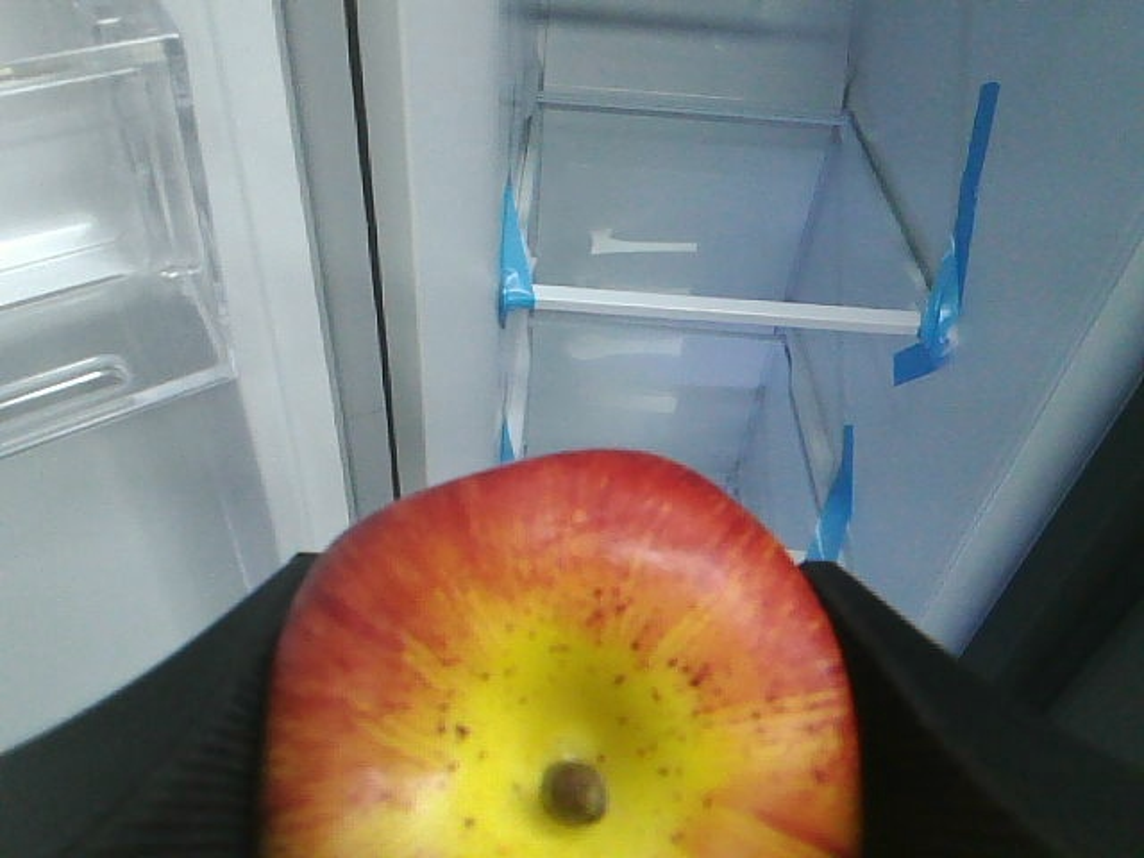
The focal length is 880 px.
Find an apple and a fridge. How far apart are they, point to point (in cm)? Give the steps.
Apple: at (558, 656), depth ≈ 8.6 cm
Fridge: at (344, 258), depth ≈ 32.4 cm
Offset across the image ≈ 11.3 cm
Depth offset = 32.4 − 8.6 = 23.8 cm
Total distance = √(offset across the image² + depth offset²) = √(11.3² + 23.8²) = 26.3 cm
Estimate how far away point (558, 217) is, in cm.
91.6
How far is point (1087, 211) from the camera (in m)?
0.45
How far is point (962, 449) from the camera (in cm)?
56.4
